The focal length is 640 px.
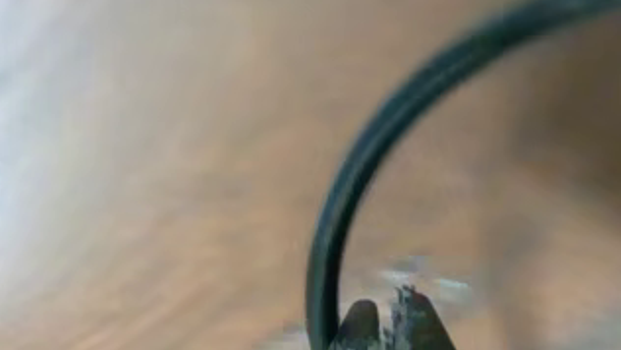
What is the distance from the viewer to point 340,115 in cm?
17.7

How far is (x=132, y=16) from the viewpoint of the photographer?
25.3cm

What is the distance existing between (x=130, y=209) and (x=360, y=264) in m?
0.118

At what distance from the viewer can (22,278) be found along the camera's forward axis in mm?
327

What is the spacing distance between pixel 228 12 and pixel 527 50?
109 mm

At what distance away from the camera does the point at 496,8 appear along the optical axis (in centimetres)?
14.1

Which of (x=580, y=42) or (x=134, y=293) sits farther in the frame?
(x=134, y=293)

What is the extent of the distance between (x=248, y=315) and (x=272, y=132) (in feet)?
0.191

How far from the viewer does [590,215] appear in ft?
0.418

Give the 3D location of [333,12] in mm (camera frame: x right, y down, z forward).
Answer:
(7, -46, 178)

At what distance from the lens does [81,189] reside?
11.18 inches

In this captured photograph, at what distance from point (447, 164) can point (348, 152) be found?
0.032m

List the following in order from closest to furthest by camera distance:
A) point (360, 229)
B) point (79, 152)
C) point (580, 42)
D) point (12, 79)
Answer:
point (580, 42) → point (360, 229) → point (79, 152) → point (12, 79)

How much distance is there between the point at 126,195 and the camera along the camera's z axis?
0.258 metres

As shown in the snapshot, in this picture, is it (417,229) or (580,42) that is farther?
(417,229)

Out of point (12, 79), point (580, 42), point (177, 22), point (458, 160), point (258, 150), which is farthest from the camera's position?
point (12, 79)

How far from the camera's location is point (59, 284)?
299 mm

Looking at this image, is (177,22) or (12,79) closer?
(177,22)

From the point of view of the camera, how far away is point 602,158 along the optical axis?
125 mm

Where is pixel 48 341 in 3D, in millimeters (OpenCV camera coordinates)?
(-118, 75, 308)

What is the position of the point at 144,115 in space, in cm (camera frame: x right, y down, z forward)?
(-6.2, -2.3, 24.8)

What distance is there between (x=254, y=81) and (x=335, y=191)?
1.91 inches

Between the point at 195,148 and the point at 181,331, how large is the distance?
6.4 cm
